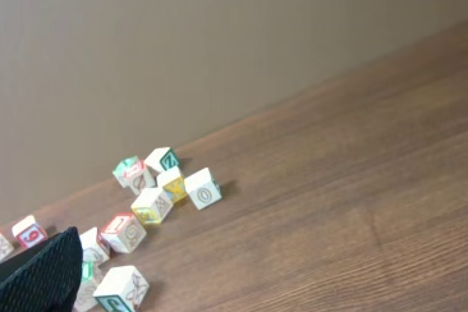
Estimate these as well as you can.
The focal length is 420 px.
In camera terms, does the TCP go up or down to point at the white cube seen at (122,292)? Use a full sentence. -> Head down to aim at the white cube seen at (122,292).
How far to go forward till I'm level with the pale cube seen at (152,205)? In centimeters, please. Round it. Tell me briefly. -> Something like 31cm.
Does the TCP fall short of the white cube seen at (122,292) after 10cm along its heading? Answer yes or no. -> yes
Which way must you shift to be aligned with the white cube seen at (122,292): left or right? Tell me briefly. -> That's left.
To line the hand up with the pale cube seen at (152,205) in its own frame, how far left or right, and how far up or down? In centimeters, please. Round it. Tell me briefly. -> It's 15cm left and 23cm down in the gripper's frame.
